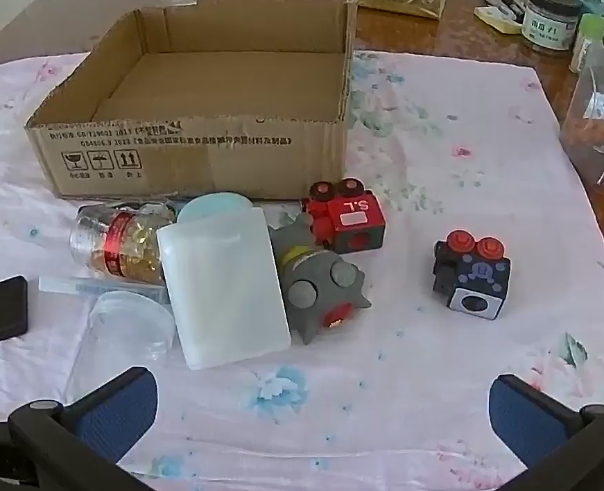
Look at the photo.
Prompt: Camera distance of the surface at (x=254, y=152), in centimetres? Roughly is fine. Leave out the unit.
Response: 36

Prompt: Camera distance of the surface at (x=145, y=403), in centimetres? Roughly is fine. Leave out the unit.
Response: 12

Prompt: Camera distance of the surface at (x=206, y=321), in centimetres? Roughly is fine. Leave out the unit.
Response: 28

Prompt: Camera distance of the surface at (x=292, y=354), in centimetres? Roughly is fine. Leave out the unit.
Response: 31

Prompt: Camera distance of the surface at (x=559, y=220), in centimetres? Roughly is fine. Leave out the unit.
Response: 38

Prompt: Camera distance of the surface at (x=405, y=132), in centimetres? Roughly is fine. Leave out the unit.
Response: 46

